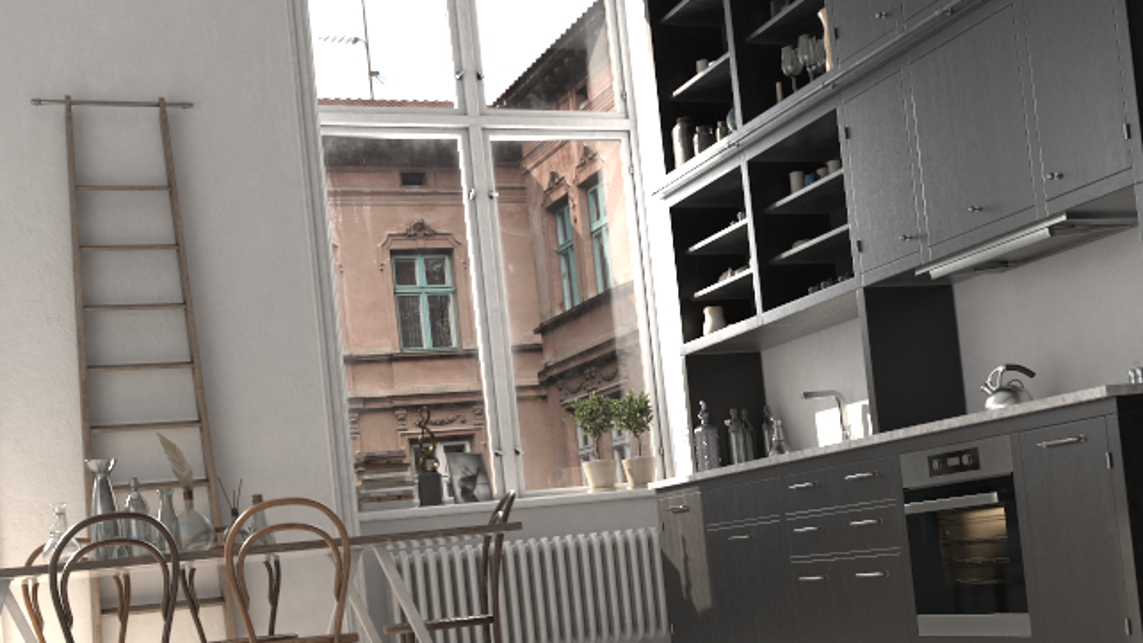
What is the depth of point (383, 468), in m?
7.49
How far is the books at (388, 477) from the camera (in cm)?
750.2
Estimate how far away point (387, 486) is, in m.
7.48
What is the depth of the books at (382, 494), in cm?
747.6
